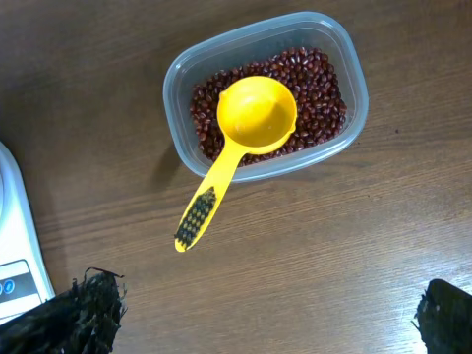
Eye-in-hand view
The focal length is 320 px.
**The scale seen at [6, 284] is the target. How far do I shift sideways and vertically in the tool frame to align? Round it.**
In the tool frame, pointing the fingers straight at the scale seen at [6, 284] calls for a shift of 11 in to the left and 7 in down.

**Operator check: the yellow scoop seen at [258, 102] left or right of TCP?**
Relative to the end effector, the yellow scoop seen at [258, 102] falls on the left.

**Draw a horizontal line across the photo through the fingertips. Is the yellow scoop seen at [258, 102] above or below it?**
In the photo, the yellow scoop seen at [258, 102] is above the fingertips.

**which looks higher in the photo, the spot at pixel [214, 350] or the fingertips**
In the photo, the fingertips appear higher than the spot at pixel [214, 350].

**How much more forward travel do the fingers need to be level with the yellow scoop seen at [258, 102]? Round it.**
The gripper's remaining advance to be level with the yellow scoop seen at [258, 102] is 8 in.

